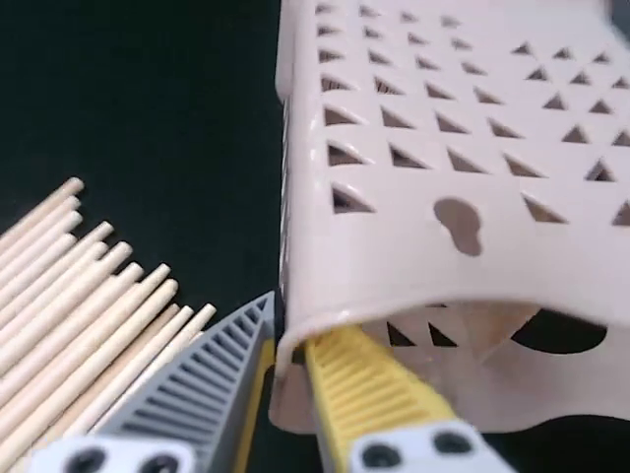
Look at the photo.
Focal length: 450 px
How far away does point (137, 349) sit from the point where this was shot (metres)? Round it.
~0.17 metres
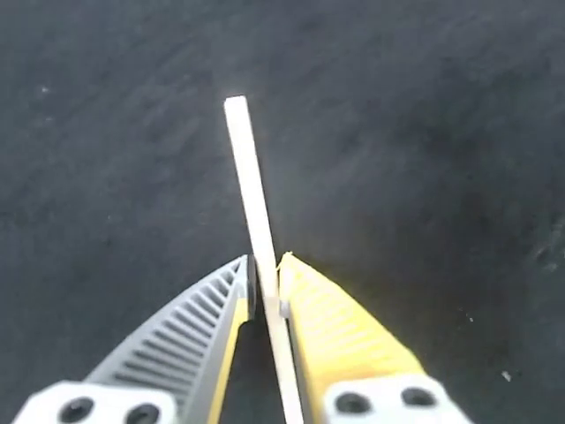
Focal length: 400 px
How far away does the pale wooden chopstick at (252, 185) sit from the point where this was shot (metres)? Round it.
~0.12 metres
